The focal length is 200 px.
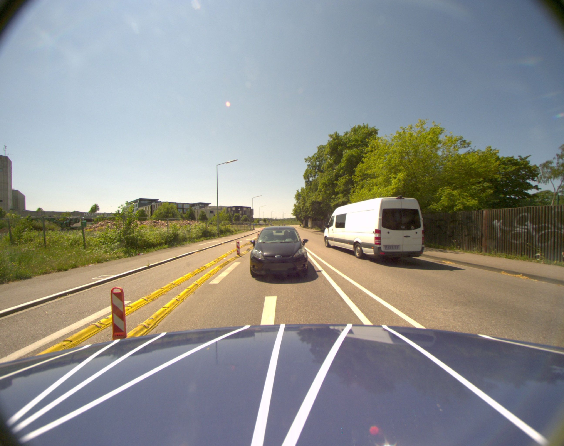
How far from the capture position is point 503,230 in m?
8.43

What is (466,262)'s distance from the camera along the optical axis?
320 inches

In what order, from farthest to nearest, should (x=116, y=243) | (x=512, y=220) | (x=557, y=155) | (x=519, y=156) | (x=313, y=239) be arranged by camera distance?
(x=557, y=155) > (x=519, y=156) > (x=313, y=239) > (x=116, y=243) > (x=512, y=220)

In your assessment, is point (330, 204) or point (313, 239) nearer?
point (313, 239)

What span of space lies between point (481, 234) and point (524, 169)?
54.3m

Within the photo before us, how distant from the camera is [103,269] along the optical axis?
743cm

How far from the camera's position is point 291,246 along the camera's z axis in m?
6.27

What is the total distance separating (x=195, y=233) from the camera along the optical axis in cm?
1826

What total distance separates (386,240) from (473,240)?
642cm

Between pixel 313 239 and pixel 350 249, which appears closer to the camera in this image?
pixel 350 249

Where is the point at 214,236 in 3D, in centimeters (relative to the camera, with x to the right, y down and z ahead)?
(-772, 129, 2214)

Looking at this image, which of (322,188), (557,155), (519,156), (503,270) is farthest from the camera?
(557,155)

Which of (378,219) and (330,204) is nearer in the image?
(378,219)

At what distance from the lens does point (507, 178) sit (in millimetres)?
44862

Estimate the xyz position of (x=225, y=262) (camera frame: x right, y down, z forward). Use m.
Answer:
(-2.63, 1.66, 8.96)

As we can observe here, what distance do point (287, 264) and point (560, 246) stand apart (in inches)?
373

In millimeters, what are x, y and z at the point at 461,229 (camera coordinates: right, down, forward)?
(9223, 215, 10235)

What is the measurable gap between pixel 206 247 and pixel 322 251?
27.4 ft

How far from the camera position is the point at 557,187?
150 ft

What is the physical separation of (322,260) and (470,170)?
11540mm

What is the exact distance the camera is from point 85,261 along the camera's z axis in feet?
26.0

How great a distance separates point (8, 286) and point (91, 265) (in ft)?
7.82

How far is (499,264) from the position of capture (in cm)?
754
